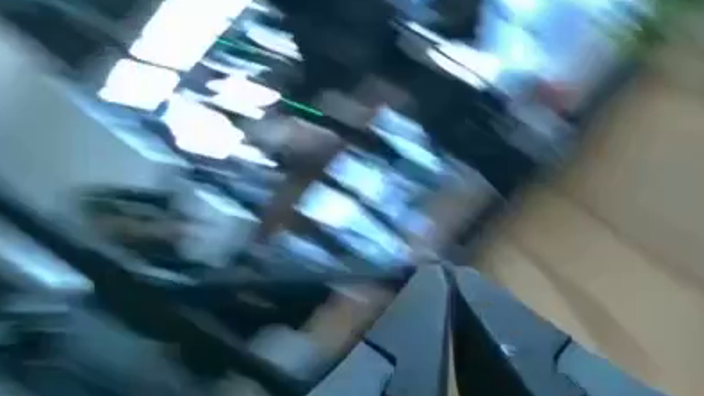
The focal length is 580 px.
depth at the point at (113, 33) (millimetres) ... 2344
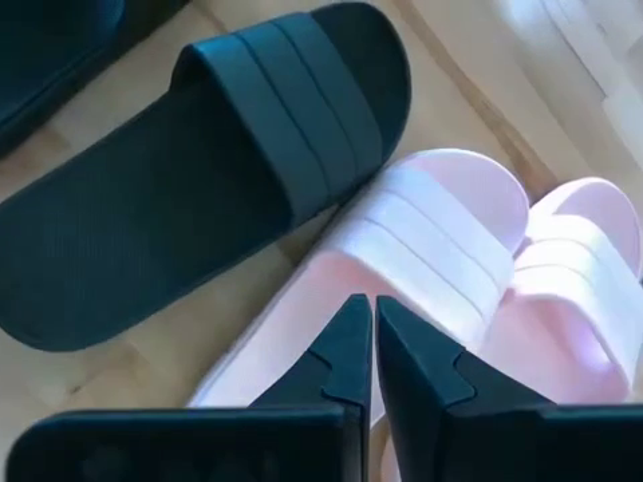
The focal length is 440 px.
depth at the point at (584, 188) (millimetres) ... 281
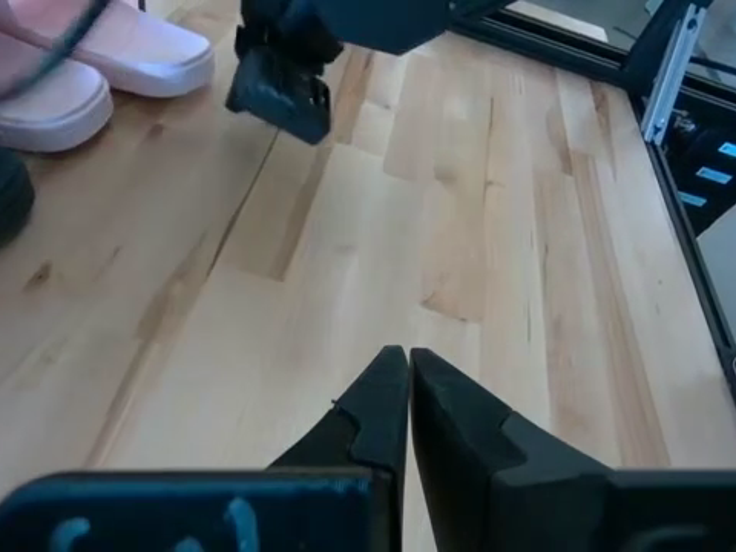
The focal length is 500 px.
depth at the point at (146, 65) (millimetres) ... 372
